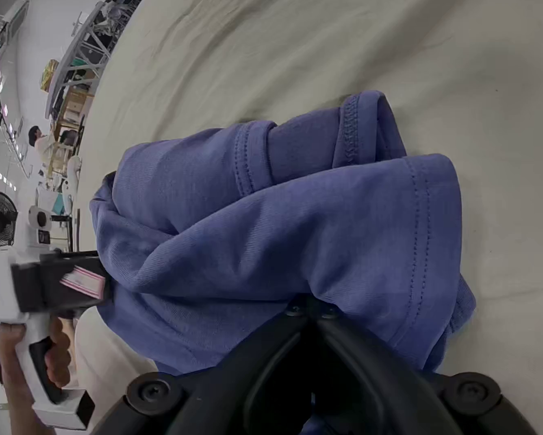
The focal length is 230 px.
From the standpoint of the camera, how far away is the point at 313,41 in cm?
11.4

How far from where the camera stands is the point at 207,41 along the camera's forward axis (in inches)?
7.42

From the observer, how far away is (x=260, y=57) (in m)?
0.139

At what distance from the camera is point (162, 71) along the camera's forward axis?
0.244 meters

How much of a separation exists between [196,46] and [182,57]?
0.081ft

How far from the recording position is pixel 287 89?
0.400 feet

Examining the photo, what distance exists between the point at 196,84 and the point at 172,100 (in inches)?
1.59

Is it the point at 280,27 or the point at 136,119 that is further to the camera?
the point at 136,119

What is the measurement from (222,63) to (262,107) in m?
0.078

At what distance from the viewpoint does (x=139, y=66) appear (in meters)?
0.326

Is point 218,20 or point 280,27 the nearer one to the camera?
point 280,27

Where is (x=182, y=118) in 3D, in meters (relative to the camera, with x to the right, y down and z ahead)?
(-0.083, -0.087, 0.189)

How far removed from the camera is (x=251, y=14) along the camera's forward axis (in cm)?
15.4

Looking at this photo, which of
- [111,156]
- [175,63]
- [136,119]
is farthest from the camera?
[111,156]

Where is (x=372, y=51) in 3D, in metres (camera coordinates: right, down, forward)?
(0.051, -0.090, 0.094)

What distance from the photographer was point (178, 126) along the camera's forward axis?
192 millimetres

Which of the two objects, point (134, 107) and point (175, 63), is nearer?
point (175, 63)

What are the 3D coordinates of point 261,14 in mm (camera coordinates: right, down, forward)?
(-17, -169, 146)

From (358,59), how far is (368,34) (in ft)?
0.064

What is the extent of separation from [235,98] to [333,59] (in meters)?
0.074

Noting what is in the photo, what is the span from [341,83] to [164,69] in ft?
0.823

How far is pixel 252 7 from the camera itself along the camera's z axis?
0.155 metres

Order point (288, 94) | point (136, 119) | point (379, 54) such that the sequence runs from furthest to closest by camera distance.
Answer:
point (136, 119) > point (288, 94) > point (379, 54)
